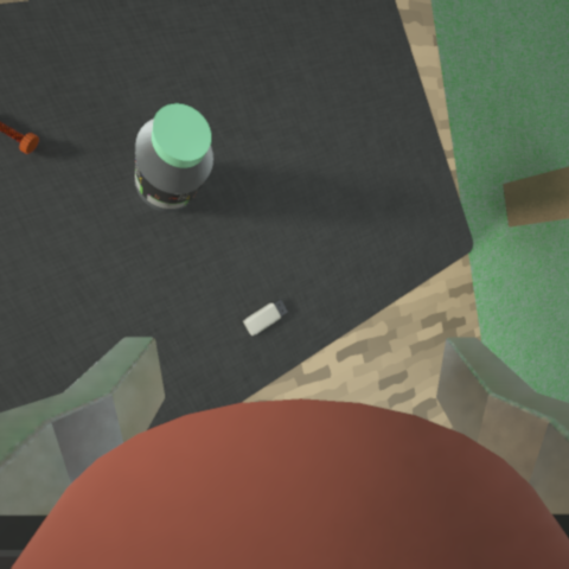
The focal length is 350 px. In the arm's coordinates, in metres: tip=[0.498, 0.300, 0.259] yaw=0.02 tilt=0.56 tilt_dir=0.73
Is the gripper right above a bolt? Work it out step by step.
Bolt: at (25, 142)
Where the gripper would land: (191, 311)
Error right in the picture ≈ -0.110 m
Error up in the picture ≈ 0.119 m
Picture right, in the arm's axes = (cos(yaw), sin(yaw)) = (cos(0.02), sin(0.02)) = (1.000, 0.020)
Picture up, in the arm's axes = (-sin(yaw), cos(yaw)) = (-0.020, 1.000)
Move = error right × picture right + error up × picture up = -0.110 × (1.000, 0.020) + 0.119 × (-0.020, 1.000) = (-0.112, 0.117) m
Goal = tip + move = (0.498, 0.300) + (-0.112, 0.117) = (0.386, 0.417) m
Length of the move = √((-0.112)² + 0.117²) = 0.162 m
Lined up (within 0.02 m)? 0.162 ≥ 0.02, so no
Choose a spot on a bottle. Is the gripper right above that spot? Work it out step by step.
Bottle: at (172, 158)
Where the gripper would land: (191, 311)
Error right in the picture ≈ -0.025 m
Error up in the picture ≈ 0.092 m
Picture right, in the arm's axes = (cos(yaw), sin(yaw)) = (cos(0.02), sin(0.02)) = (1.000, 0.020)
Picture up, in the arm's axes = (-sin(yaw), cos(yaw)) = (-0.020, 1.000)
Move = error right × picture right + error up × picture up = -0.025 × (1.000, 0.020) + 0.092 × (-0.020, 1.000) = (-0.027, 0.091) m
Goal = tip + move = (0.498, 0.300) + (-0.027, 0.091) = (0.471, 0.391) m
Length of the move = √((-0.027)² + 0.091²) = 0.095 m
Lined up (within 0.02 m)? 0.095 ≥ 0.02, so no
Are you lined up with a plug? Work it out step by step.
Plug: at (264, 317)
Where the gripper would land: (191, 311)
Error right in the picture ≈ 0.063 m
Error up in the picture ≈ -0.007 m
Picture right, in the arm's axes = (cos(yaw), sin(yaw)) = (cos(0.02), sin(0.02)) = (1.000, 0.020)
Picture up, in the arm's axes = (-sin(yaw), cos(yaw)) = (-0.020, 1.000)
Move = error right × picture right + error up × picture up = 0.063 × (1.000, 0.020) + (-0.007) × (-0.020, 1.000) = (0.063, -0.006) m
Goal = tip + move = (0.498, 0.300) + (0.063, -0.006) = (0.561, 0.294) m
Length of the move = √(0.063² + (-0.006)²) = 0.063 m
Lined up (within 0.02 m)? 0.063 ≥ 0.02, so no
